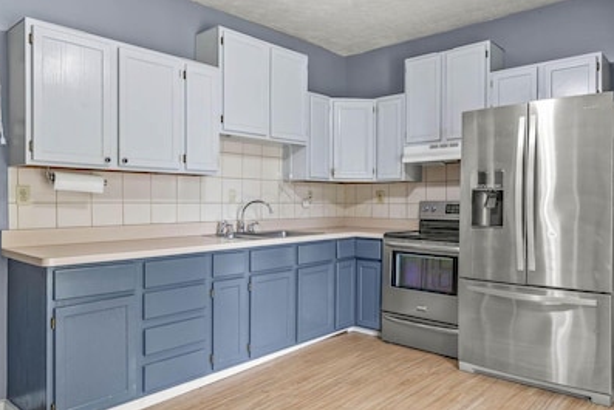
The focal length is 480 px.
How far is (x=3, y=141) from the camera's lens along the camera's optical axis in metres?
2.70

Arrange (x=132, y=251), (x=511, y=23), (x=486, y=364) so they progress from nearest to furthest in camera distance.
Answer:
1. (x=132, y=251)
2. (x=486, y=364)
3. (x=511, y=23)

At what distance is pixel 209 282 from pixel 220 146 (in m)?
1.22

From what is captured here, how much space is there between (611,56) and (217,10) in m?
2.91

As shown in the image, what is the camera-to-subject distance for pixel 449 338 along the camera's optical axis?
3523 mm

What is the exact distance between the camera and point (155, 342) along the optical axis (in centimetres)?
278

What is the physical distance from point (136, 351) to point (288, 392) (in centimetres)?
92

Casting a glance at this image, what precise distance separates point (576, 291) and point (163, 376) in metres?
2.45

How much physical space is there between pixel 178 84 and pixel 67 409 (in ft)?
6.53

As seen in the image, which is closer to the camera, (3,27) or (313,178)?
(3,27)

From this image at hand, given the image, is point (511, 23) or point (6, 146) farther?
point (511, 23)

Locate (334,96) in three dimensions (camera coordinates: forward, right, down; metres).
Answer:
(4.96, 0.29, -1.11)

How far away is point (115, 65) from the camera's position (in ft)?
9.52

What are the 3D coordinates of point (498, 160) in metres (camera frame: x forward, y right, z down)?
(3.10, 1.25, -0.29)

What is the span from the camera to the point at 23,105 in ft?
8.54

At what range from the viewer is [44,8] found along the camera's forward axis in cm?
288

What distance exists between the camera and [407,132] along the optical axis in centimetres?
417

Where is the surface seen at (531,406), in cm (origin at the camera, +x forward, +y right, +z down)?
(273, 128, 115)

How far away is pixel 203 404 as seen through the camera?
9.16 ft

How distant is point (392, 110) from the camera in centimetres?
433

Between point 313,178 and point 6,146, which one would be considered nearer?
point 6,146

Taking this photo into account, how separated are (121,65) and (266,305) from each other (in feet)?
5.94

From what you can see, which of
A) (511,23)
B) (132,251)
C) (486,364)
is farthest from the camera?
(511,23)
